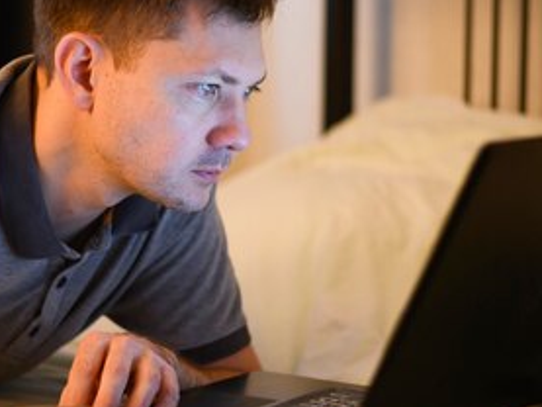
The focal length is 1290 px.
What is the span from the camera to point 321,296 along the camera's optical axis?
5.63ft

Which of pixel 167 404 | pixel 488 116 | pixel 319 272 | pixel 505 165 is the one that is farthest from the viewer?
pixel 488 116

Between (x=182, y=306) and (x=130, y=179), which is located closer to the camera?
(x=130, y=179)

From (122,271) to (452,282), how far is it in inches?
26.0

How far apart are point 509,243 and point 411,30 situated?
163cm

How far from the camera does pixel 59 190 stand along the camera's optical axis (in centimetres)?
134

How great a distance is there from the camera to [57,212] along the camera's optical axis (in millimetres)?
1352

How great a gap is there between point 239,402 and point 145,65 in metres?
0.34

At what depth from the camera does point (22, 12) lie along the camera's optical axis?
274cm

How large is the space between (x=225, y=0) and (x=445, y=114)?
100 centimetres

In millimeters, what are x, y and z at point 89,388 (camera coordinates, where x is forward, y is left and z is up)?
(1098, 157, -159)

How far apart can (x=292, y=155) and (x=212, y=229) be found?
67 centimetres

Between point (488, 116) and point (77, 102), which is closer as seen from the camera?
point (77, 102)

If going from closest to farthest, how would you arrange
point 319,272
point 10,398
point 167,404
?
point 167,404 < point 10,398 < point 319,272

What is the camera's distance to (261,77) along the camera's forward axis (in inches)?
51.2

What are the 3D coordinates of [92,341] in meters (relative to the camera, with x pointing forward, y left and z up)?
(1.11, 0.15, -0.12)

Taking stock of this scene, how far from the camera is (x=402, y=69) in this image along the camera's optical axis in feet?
8.34

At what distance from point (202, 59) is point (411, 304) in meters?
0.50

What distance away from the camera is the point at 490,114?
215 centimetres

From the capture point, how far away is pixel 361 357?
161 cm

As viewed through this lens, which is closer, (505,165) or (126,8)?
(505,165)

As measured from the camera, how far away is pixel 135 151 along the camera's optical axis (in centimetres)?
127

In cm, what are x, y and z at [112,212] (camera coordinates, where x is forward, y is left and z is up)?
(139, 17, -1)
